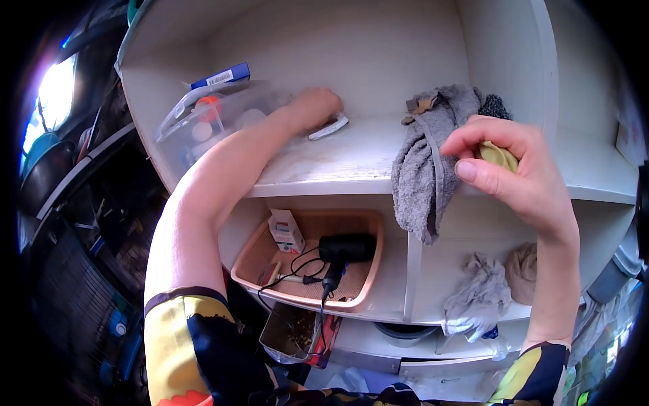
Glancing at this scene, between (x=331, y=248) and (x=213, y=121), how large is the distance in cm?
41.3

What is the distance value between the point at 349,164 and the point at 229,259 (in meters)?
0.45

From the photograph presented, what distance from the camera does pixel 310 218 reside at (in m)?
0.65

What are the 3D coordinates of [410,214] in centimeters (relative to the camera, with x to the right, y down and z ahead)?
(6.6, 0.2, 17.7)

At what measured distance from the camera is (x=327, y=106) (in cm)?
33.6

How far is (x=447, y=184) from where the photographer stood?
0.533 feet

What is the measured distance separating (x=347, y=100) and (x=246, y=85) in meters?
0.22

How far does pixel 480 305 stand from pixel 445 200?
1.184ft

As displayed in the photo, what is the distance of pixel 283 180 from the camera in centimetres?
24.4

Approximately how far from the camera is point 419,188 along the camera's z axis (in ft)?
0.55

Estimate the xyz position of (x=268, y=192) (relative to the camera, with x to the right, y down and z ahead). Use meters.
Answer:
(-0.084, -0.025, 0.248)

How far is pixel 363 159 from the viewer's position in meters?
0.24

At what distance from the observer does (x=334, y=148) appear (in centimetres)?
29.2

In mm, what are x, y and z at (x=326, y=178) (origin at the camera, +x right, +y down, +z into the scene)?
(-10, -36, 223)

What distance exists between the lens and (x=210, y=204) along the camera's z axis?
0.624 feet

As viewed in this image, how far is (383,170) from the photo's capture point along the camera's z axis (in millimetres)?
208

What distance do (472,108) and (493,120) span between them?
0.09 m
